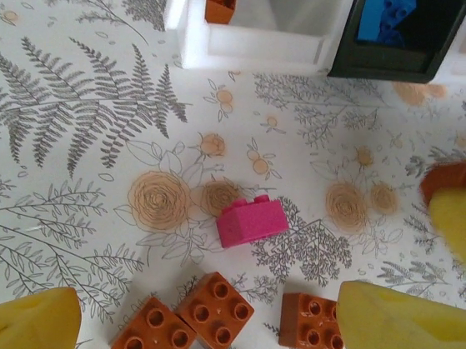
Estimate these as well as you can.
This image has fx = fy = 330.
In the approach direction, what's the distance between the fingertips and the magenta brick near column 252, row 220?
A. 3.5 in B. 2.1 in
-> A.
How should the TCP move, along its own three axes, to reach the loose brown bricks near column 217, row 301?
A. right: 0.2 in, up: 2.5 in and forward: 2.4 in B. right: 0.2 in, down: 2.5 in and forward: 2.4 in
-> B.
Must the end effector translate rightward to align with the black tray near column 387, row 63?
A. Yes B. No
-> A.
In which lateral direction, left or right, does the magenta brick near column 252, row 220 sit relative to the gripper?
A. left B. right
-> B.
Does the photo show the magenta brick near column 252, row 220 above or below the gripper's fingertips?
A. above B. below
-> A.
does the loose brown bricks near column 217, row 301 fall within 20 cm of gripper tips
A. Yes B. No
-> A.
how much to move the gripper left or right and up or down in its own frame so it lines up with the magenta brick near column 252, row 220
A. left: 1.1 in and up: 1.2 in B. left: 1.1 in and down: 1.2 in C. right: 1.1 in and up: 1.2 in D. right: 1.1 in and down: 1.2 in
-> D.
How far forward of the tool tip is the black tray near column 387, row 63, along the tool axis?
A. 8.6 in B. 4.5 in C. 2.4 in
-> A.
